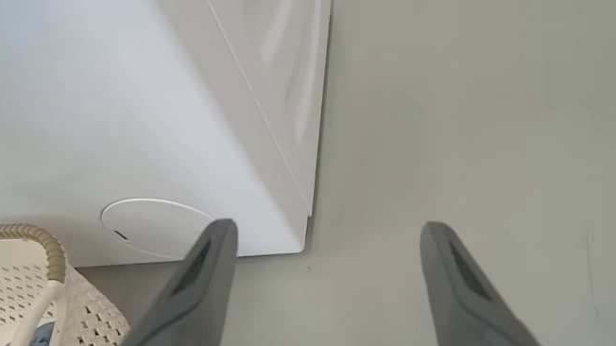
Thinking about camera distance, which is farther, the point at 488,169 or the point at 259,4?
the point at 488,169

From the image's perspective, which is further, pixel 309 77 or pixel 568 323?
pixel 309 77

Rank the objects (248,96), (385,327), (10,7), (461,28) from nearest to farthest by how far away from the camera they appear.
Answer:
(10,7) < (248,96) < (385,327) < (461,28)

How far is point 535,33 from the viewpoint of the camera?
49.0 centimetres

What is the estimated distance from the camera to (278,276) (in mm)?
404

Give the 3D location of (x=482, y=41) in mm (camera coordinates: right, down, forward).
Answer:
(194, -147, 507)

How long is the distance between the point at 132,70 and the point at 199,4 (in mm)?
50

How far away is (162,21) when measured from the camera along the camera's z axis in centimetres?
21.3

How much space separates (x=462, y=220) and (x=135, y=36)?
0.288 metres

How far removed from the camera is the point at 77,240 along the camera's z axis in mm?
397

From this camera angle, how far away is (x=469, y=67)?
488 mm

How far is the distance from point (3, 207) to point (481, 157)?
404 millimetres

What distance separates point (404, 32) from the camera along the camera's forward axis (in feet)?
1.804

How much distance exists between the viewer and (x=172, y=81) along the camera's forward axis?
0.240 metres

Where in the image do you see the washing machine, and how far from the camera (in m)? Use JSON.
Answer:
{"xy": [89, 56], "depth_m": 0.231}

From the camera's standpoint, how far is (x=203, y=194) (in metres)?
0.326

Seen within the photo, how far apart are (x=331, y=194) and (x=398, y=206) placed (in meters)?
0.065

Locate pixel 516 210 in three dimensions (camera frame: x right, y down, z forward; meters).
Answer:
(0.170, 0.031, 0.376)
